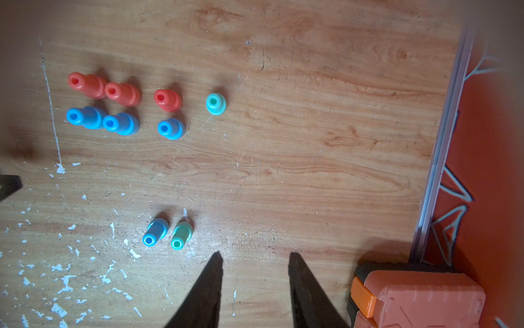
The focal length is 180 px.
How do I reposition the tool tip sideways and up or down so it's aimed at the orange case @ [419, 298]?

9.0 inches to the right, 7.5 inches down

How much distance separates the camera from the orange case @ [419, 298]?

10.2 inches

